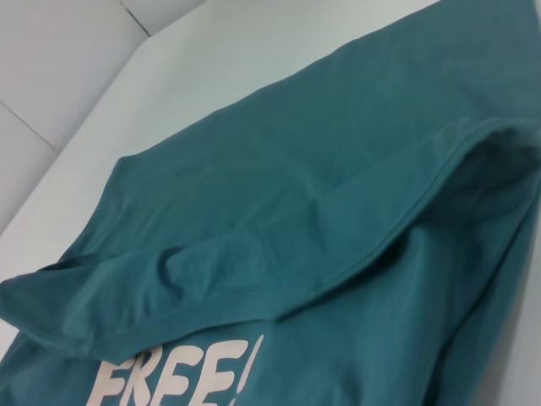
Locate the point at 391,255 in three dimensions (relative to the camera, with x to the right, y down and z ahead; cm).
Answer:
(6.8, 2.8, 29.8)

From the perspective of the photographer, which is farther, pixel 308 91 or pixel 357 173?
pixel 308 91

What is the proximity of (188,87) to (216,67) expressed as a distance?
0.176 feet

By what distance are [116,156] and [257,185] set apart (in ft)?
1.281

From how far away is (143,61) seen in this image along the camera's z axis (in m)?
1.064

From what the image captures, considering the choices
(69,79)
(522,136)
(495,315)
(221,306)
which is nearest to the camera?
(495,315)

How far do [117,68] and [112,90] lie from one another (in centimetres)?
8.0

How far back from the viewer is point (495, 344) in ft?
0.785

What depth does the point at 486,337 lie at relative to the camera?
0.242 metres

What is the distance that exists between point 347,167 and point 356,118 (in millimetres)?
60

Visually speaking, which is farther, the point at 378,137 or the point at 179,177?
the point at 179,177

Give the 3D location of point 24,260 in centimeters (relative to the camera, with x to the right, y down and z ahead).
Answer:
(-34.1, 7.4, 70.5)

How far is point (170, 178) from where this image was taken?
0.568 metres

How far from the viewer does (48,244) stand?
2.264ft

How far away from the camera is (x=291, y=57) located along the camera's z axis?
0.605 metres

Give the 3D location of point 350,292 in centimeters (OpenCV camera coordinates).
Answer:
(4.4, 5.0, 29.8)

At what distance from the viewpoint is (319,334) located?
0.289 meters

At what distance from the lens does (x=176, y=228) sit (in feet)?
1.577

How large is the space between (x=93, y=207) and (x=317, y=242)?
0.433m

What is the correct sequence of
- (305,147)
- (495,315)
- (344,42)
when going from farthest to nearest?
1. (344,42)
2. (305,147)
3. (495,315)

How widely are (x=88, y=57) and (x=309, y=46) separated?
0.655 m

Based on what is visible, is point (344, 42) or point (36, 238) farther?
point (36, 238)

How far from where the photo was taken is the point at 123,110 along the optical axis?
0.909 metres
